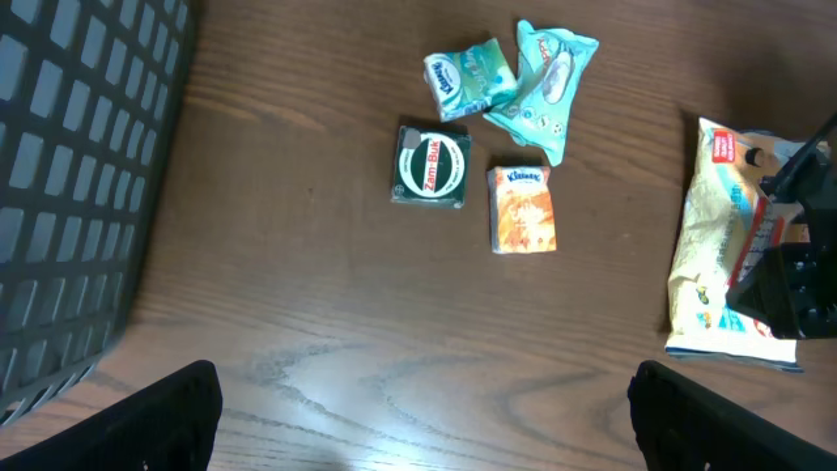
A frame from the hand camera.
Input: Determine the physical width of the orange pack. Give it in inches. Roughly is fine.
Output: 2
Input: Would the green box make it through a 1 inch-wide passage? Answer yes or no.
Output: No
